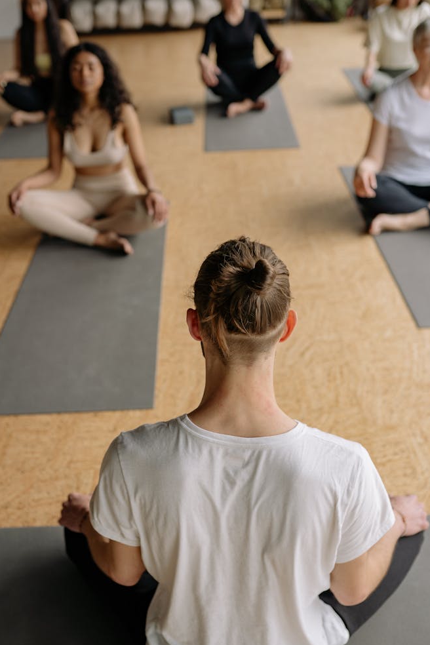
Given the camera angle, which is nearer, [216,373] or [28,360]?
[216,373]

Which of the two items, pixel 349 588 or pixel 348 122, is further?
pixel 348 122

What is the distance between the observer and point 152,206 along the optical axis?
3.04m

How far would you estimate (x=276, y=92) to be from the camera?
17.6 ft

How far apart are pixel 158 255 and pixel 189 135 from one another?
1736 mm

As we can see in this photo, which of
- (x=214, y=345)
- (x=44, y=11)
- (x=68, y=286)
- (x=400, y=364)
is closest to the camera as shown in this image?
(x=214, y=345)

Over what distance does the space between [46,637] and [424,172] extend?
2636 millimetres

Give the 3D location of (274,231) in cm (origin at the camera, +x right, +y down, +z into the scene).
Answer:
(30, -46, 335)

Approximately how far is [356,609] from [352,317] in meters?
1.43

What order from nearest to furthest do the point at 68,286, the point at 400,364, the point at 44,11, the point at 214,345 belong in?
the point at 214,345 < the point at 400,364 < the point at 68,286 < the point at 44,11

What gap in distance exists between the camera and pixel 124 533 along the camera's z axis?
1.06 meters

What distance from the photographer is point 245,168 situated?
4.06 meters

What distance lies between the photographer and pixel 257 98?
494 centimetres

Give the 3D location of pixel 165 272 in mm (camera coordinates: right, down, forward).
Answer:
(-227, -230, 3073)

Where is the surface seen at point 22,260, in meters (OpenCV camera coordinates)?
(-0.94, -0.30, 3.24)

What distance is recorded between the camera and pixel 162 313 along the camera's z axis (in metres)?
2.79

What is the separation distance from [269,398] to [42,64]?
4353 mm

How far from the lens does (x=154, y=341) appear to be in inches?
103

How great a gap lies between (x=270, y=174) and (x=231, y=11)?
4.94ft

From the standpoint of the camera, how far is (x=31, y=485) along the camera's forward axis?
2.03 m

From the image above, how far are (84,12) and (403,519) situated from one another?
23.4ft

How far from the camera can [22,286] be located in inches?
120

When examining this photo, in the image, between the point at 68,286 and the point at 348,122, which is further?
the point at 348,122
